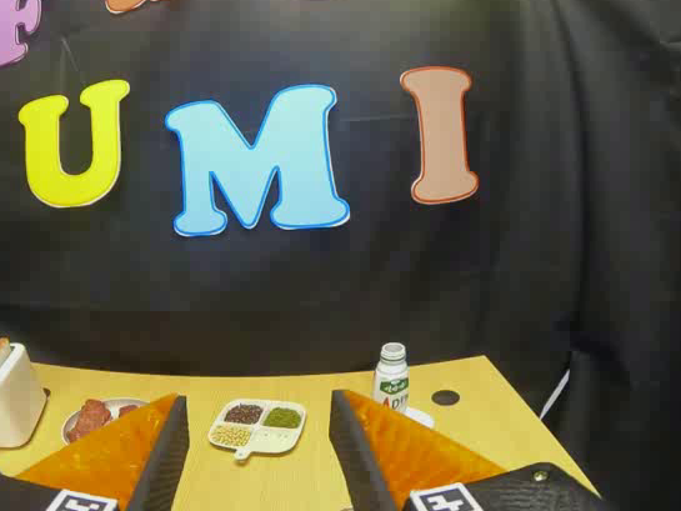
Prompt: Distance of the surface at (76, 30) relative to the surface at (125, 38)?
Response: 5.0 inches

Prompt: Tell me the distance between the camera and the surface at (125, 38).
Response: 23.6 inches

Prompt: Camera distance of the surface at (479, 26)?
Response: 25.7 inches

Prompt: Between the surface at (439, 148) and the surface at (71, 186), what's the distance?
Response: 28.1 inches

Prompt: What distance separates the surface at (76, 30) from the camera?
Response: 22.7 inches

